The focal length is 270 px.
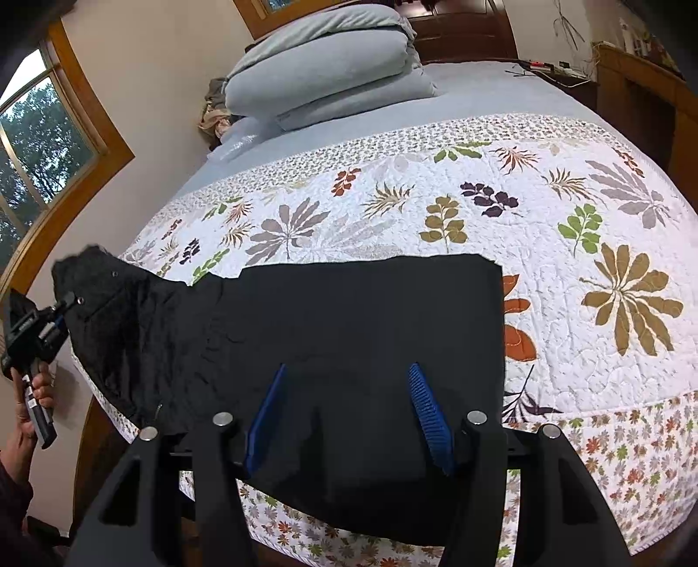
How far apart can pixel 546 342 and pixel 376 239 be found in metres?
0.241

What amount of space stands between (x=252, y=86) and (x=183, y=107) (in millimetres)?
1413

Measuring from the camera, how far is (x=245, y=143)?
0.952 m

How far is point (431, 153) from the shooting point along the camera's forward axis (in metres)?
0.440

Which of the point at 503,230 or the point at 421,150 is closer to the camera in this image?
the point at 503,230

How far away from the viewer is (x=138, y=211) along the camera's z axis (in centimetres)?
131.4

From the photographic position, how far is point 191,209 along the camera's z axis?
0.774m

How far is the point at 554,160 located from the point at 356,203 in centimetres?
36.2

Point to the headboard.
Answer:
(462,26)

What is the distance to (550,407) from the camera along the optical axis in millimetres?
146

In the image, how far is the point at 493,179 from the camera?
326mm

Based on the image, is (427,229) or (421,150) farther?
(421,150)

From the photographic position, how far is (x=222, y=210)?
0.646m

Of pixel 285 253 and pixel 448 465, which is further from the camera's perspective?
pixel 285 253

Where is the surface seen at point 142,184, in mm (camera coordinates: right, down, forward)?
(-1399, -772, 1308)

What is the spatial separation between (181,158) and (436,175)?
6.708 feet

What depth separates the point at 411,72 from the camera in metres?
0.655

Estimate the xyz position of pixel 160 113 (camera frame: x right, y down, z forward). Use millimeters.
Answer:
(-1401, -1374, 1266)
